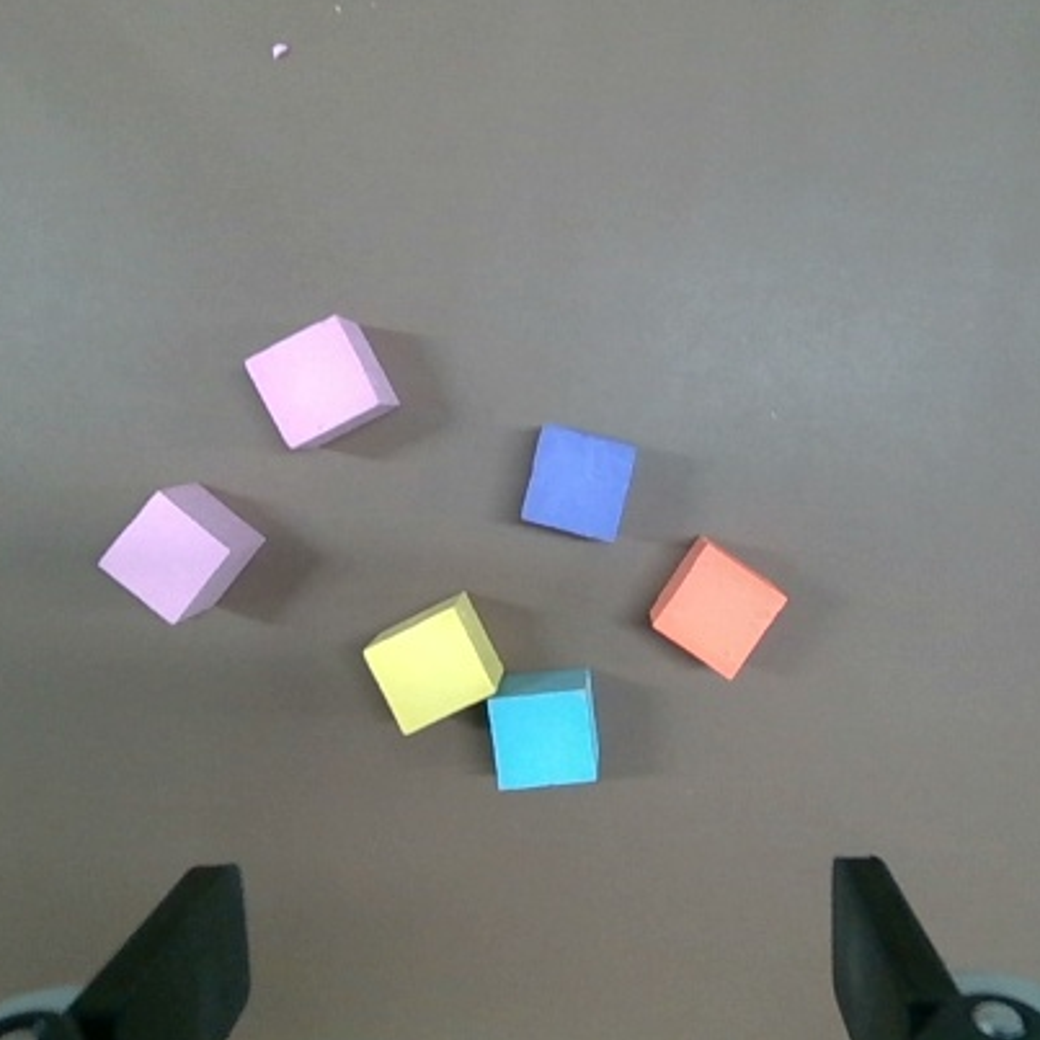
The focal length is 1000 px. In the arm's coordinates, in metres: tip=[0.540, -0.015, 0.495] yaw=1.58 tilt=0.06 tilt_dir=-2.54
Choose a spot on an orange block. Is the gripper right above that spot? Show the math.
Orange block: pixel (718, 607)
Where the gripper would land: (609, 549)
Error right in the picture ~ 0.067 m
Error up in the picture ~ -0.030 m
Picture right, in the arm's axes = (cos(yaw), sin(yaw)) = (cos(1.58), sin(1.58)) = (-0.009, 1.000)
Picture up, in the arm's axes = (-sin(yaw), cos(yaw)) = (-1.000, -0.009)
Move = error right * picture right + error up * picture up = 0.067 * (-0.009, 1.000) + (-0.030) * (-1.000, -0.009) = (0.029, 0.067) m
Target = tip + move = (0.540, -0.015) + (0.029, 0.067) = (0.569, 0.052) m
Length of the move = sqrt(0.029**2 + 0.067**2) = 0.073 m
Lined up (within 0.02 m)? 0.073 >= 0.02, so no
